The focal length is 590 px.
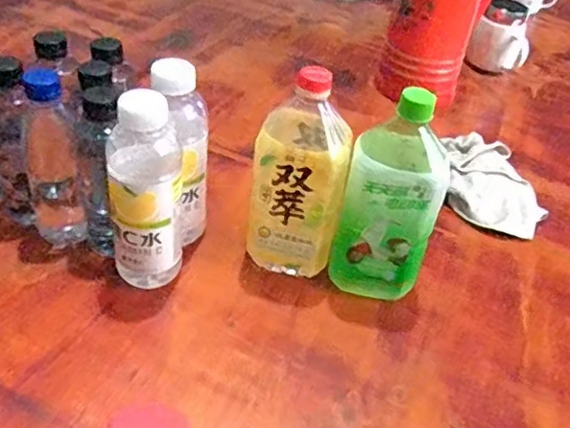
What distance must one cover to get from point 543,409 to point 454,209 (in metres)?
0.271

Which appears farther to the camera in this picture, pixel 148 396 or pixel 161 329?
pixel 161 329

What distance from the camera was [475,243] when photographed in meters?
0.692

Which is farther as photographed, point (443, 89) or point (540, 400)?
point (443, 89)

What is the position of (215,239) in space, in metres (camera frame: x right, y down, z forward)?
(-0.077, 0.028, 0.651)

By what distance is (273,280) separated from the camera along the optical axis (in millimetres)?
611

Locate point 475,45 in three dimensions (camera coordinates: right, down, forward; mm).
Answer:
(337, -298, 1039)

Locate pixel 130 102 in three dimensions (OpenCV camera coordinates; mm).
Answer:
(-127, -93, 485)

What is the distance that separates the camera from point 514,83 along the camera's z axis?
3.469ft

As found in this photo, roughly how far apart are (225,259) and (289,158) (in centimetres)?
15.7

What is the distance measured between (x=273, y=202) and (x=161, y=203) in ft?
0.352

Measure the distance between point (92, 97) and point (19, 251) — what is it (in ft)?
0.608

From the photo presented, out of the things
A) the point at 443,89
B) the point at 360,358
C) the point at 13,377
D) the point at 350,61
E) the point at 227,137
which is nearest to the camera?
the point at 13,377

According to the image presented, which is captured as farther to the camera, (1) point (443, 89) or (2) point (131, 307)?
(1) point (443, 89)

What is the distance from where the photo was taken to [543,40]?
4.025ft

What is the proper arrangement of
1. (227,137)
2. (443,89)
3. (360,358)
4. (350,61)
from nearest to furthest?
1. (360,358)
2. (227,137)
3. (443,89)
4. (350,61)

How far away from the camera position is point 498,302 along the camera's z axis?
0.622 m

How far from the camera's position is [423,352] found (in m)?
0.562

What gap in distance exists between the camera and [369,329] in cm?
57.8

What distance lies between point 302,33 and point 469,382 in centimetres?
77.8

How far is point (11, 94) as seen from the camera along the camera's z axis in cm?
56.8

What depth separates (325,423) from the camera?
49.6 cm

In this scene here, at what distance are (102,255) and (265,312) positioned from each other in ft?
0.601
